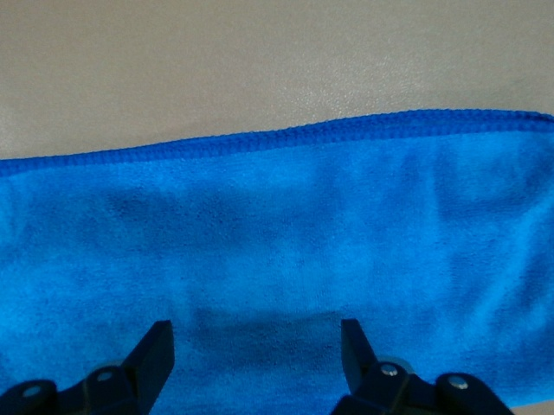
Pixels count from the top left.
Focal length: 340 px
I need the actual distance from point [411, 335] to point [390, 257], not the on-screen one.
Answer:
4.0 cm
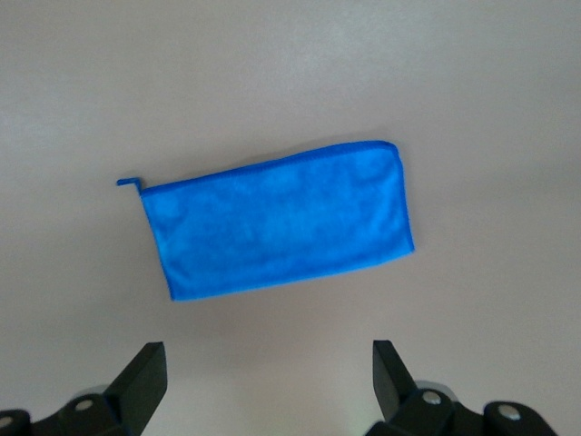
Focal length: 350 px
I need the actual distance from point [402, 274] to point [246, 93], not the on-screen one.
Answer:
27.0 cm
